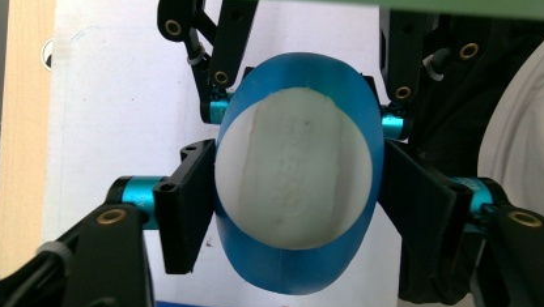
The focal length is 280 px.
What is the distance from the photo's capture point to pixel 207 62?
0.114 metres

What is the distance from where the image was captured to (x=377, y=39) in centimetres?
37.7

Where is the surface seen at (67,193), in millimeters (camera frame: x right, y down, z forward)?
(-293, 58, 405)

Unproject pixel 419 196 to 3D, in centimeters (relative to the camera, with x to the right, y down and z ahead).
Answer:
(4.1, 1.2, 7.8)

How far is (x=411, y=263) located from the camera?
0.390m

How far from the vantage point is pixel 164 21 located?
10.4 cm

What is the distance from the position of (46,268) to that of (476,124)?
0.443 metres

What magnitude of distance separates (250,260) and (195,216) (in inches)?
1.25

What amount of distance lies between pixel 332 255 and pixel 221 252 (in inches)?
13.10

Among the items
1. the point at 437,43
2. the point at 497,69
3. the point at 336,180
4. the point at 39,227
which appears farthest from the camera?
the point at 39,227

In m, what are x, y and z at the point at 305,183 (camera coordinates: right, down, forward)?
(0.008, 0.007, 0.068)

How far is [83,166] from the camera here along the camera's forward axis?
403 millimetres

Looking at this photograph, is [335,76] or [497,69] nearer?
[335,76]

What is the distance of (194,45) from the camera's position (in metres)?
0.110

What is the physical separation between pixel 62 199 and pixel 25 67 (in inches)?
8.30

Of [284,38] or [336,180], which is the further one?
[284,38]

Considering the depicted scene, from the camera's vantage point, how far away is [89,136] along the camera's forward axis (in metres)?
0.403

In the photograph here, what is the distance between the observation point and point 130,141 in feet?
1.309

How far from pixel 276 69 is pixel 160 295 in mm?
413

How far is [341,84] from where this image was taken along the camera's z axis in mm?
79

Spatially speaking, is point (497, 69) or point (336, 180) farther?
point (497, 69)

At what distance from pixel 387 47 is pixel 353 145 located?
49 millimetres

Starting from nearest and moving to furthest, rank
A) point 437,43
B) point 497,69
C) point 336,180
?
point 336,180 < point 437,43 < point 497,69
